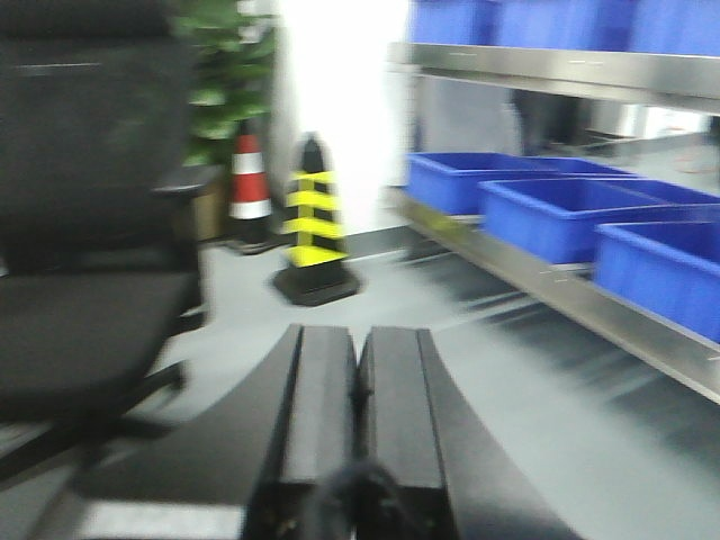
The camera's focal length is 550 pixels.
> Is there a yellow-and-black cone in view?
Yep.
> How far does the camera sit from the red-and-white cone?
About 2.52m.
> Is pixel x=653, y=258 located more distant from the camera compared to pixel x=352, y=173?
Nope.
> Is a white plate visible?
Nope.
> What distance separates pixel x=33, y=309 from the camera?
About 1.14m.
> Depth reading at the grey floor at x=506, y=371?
About 1.69m.
